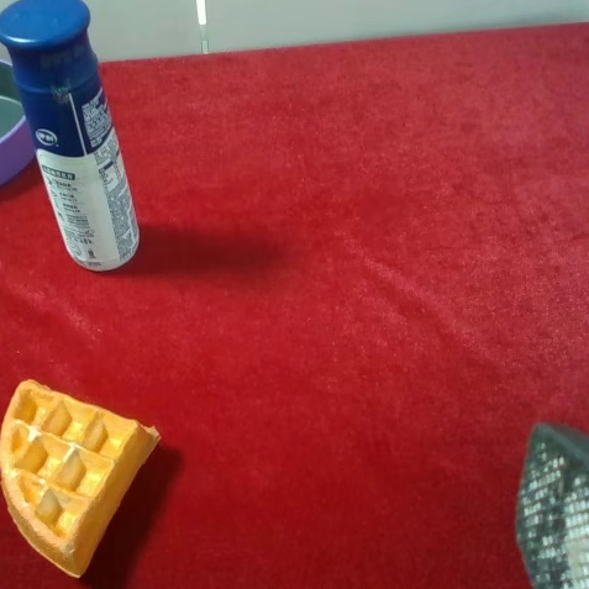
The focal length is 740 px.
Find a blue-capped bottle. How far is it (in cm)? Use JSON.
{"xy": [41, 30], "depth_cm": 37.5}
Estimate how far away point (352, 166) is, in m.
0.55
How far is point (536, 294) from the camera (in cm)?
45.7
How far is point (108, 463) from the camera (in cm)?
37.1
